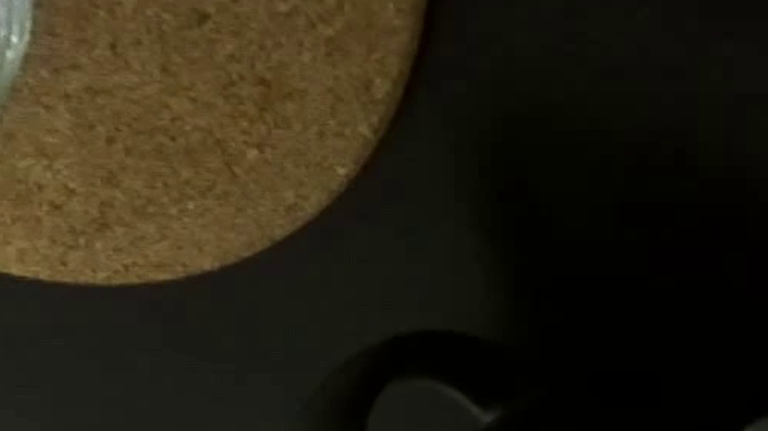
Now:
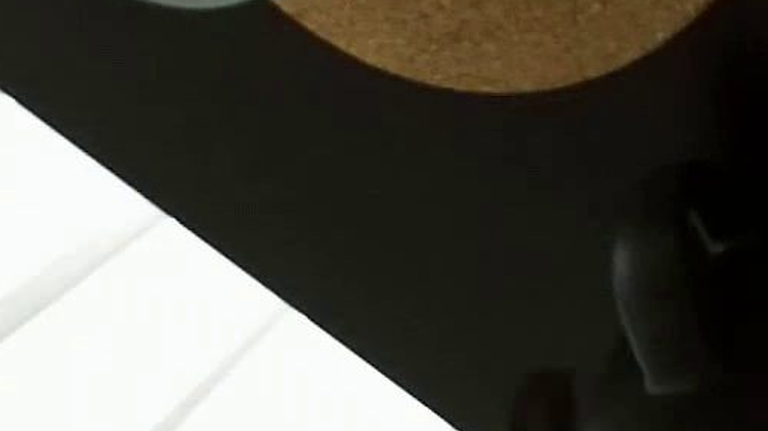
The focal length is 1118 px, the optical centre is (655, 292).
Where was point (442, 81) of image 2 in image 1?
[109, 278]
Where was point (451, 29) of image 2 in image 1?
[94, 216]
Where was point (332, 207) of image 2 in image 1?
out of view
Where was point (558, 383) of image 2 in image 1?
on the gripper
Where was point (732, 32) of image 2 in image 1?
[436, 146]
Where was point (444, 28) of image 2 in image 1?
[84, 216]
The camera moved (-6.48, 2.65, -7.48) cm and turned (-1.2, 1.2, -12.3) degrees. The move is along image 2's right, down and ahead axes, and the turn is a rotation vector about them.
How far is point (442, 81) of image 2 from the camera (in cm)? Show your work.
Same point in image 1: (109, 278)
Lens distortion: small
Without the rotation = (109, 278) rotated by (1.2, -1.2, 12.3) degrees = (97, 135)
Shift in x = 97 − 442 = -345 px
Pixels from centre = 97 − 655 = -558 px
Depth = (focal length × move right − pixels from centre × move ahead) / shift = (1118 × (-6.48) − (-558) × (-7.48)) / (-345) = (-7244.64 − 4173.84) / (-345) = -11418.48 / (-345) = 33.1 cm
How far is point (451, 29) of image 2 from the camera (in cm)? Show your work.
Same point in image 1: (94, 216)
Lens distortion: small
Without the rotation = (94, 216) rotated by (1.2, -1.2, 12.3) degrees = (95, 70)
Shift in x = 95 − 451 = -356 px
Pixels from centre = 95 − 655 = -560 px
Depth = (focal length × move right − pixels from centre × move ahead) / shift = (1118 × (-6.48) − (-560) × (-7.48)) / (-356) = (-7244.64 − 4188.8) / (-356) = -11433.44 / (-356) = 32.1 cm
